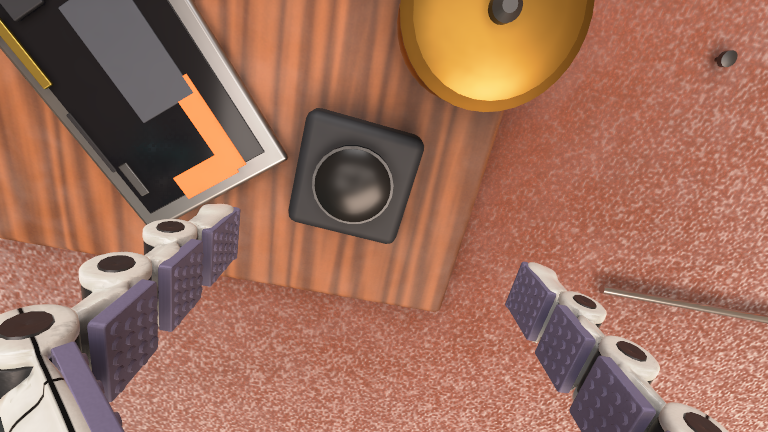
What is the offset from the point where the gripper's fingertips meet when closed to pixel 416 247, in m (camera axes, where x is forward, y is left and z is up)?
(0.174, -0.031, -0.011)

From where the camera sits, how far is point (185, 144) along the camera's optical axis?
0.28 meters

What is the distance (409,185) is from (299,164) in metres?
0.08

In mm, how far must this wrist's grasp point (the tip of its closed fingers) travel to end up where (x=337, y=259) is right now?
183

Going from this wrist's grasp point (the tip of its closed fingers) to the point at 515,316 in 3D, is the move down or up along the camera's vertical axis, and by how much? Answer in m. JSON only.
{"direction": "down", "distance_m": 0.023}

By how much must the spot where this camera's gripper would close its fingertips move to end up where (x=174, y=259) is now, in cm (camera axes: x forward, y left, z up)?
(-5.0, 5.7, 0.6)

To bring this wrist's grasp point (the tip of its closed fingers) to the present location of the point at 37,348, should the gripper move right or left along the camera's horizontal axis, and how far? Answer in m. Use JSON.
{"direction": "left", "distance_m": 0.061}

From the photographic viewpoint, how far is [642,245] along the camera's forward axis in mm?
341

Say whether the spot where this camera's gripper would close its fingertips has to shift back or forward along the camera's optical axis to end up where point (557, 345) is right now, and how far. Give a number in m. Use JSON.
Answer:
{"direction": "back", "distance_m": 0.031}

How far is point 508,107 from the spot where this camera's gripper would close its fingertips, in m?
0.14

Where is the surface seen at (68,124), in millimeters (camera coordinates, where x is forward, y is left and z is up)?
(271, 241, 70)

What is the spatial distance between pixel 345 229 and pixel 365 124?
0.08 meters

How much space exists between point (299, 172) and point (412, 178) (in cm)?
8.5

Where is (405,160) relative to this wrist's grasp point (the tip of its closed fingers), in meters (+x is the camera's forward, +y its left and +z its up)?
(0.114, -0.017, 0.059)

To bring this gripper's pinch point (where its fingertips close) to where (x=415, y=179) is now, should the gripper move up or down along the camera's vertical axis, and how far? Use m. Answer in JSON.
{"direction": "up", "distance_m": 0.048}

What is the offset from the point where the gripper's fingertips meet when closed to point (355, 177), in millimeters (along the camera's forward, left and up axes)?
(104, 19, 45)

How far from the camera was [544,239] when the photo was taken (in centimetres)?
33.7

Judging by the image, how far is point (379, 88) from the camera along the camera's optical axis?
0.27 metres

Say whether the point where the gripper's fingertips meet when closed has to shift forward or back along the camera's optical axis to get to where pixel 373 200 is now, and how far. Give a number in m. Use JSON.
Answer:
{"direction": "forward", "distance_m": 0.110}

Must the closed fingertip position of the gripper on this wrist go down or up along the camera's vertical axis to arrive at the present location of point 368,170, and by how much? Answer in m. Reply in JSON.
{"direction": "up", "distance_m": 0.050}
